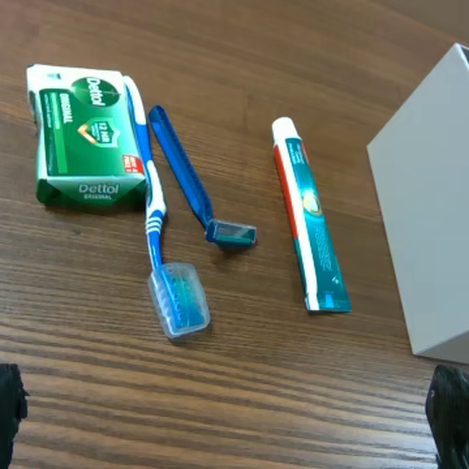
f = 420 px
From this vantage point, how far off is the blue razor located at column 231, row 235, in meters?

0.246 meters

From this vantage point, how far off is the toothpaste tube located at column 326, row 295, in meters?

0.247 meters

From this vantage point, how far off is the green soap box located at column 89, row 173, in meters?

0.214 meters

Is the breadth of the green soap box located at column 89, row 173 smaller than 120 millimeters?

yep

